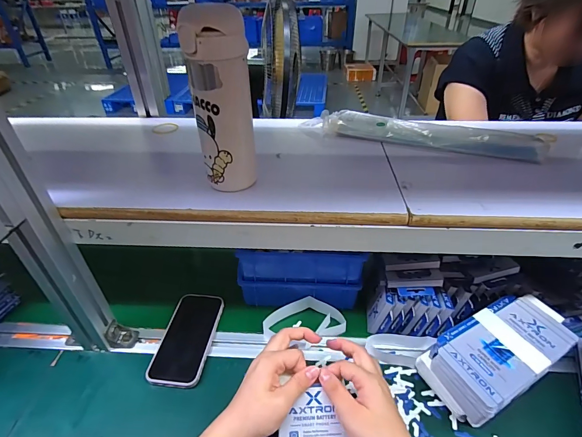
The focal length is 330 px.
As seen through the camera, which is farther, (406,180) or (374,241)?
(374,241)

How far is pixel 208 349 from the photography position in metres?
0.49

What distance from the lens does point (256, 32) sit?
3.351 feet

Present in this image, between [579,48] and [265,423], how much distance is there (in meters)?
0.95

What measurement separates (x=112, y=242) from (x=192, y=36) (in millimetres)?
264

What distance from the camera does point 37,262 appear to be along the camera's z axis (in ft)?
1.26

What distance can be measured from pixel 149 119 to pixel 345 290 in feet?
1.56

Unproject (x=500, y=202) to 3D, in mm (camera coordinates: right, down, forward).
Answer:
(254, -19, 400)

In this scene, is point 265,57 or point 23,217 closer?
point 23,217

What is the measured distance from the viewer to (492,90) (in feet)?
2.77

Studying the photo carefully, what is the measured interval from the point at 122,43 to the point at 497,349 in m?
0.72

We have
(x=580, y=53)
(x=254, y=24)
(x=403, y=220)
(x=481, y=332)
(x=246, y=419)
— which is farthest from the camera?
(x=254, y=24)

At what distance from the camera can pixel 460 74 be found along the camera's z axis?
0.85 meters

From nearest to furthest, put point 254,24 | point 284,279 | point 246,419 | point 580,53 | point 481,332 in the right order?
point 246,419 < point 481,332 < point 284,279 < point 580,53 < point 254,24

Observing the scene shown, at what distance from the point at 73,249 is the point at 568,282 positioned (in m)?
0.69

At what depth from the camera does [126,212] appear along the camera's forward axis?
387 mm

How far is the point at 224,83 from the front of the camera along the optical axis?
334 millimetres

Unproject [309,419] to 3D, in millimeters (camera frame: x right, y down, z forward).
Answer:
(20, 218, 359)

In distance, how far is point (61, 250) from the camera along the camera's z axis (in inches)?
15.58

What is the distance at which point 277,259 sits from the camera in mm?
514

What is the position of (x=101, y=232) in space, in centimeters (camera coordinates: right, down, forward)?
(-23.4, 1.7, 40.7)

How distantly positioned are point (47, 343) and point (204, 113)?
0.44 metres

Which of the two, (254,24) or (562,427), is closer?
(562,427)
